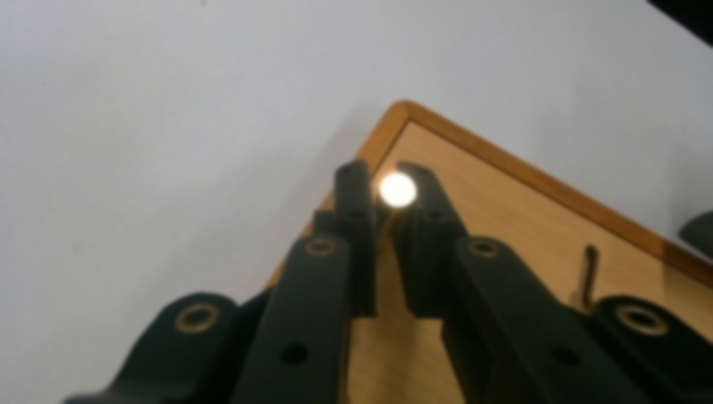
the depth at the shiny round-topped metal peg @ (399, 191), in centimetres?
9.3cm
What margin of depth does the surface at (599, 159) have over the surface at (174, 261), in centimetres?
8.5cm
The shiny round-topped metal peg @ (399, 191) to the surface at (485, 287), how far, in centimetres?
3.7cm
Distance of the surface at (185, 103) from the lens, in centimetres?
13.3cm
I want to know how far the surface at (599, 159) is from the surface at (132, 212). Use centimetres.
22.1cm
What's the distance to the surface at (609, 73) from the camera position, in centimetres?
23.6cm
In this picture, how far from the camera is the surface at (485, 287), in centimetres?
6.3cm
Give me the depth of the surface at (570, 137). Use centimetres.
19.7cm
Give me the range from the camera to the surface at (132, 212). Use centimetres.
11.4cm
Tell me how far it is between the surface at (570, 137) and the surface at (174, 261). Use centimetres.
19.9cm
